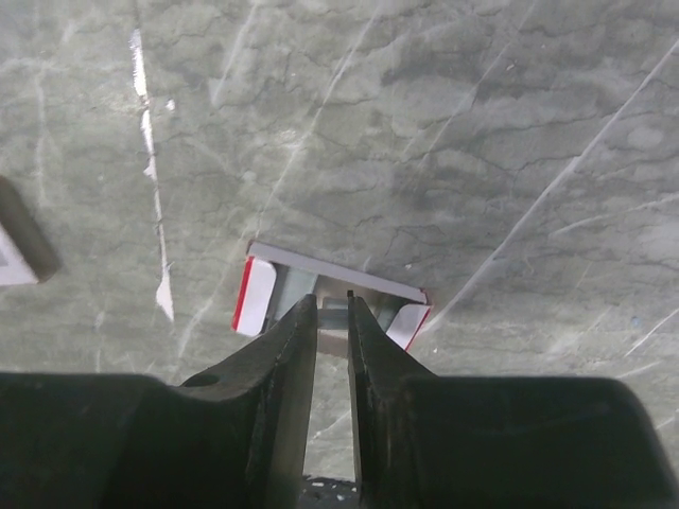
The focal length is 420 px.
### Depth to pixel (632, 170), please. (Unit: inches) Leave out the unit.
5.1

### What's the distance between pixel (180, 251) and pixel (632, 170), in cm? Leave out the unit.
15.7

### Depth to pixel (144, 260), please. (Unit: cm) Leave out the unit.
16.0

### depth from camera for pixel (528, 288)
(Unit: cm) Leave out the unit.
15.6

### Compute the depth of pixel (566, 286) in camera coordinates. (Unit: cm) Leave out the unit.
15.4

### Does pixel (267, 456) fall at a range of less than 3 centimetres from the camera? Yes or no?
no

